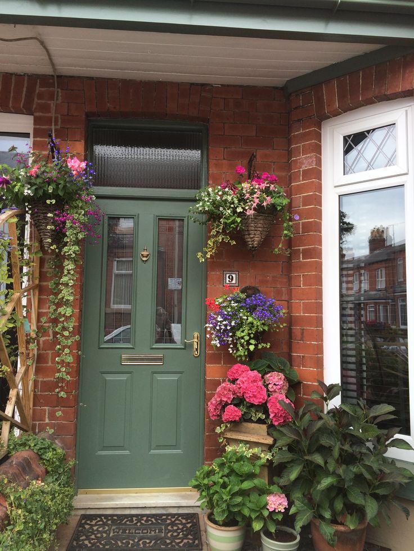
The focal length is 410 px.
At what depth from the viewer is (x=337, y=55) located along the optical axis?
2.89 metres

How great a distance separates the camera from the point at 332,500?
238 cm

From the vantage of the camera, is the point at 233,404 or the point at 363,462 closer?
the point at 363,462

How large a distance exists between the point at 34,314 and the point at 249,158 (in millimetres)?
2036

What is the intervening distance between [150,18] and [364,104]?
1.56 metres

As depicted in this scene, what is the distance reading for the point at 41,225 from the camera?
2859 mm

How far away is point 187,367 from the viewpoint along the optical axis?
3.25 m

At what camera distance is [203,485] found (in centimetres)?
254

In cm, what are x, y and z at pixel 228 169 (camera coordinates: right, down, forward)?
(17, -84, 329)

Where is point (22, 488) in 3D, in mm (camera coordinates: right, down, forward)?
(-1023, 1180, 2287)

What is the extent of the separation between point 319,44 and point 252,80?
620mm

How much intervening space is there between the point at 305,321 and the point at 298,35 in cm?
191

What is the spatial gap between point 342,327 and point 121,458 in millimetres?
1934

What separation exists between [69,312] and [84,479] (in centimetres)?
135

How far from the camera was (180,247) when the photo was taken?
11.0 feet

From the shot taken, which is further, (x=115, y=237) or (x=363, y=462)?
(x=115, y=237)

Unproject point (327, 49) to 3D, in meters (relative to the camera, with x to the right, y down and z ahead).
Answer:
(0.83, -1.56, 2.84)

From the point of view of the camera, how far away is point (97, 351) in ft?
10.5

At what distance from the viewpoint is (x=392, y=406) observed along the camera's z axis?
2566mm

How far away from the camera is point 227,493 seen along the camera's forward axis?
2.43 meters

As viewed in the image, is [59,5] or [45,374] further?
[45,374]
